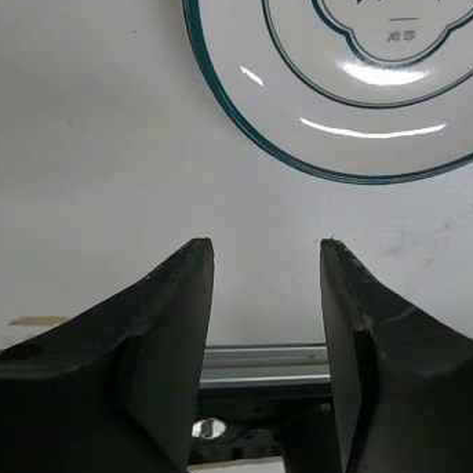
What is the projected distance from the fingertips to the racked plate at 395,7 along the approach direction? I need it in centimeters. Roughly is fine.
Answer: approx. 12 cm
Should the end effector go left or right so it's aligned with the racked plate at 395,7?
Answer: right
